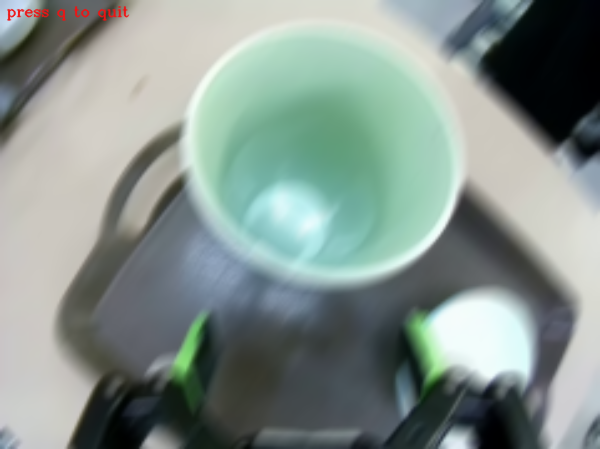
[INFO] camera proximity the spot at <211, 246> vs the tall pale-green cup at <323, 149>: the tall pale-green cup at <323, 149>
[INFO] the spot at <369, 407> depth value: 9.5 inches
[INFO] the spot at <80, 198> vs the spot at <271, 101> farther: the spot at <80, 198>
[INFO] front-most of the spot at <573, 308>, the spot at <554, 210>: the spot at <573, 308>
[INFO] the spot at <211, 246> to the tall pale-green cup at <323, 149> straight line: 4.5 inches
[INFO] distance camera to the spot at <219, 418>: 8.9 inches
